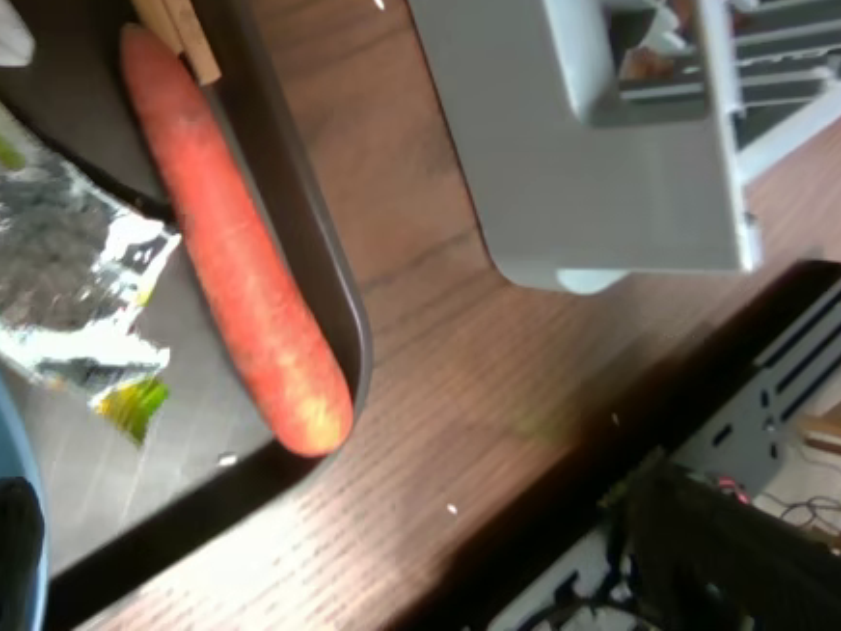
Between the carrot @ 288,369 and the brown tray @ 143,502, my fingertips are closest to the carrot.
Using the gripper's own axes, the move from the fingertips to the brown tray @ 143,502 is 6.1 cm to the left, 7.8 cm down and 7.8 cm forward.
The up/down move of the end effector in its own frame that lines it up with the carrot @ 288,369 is 3.1 cm down.
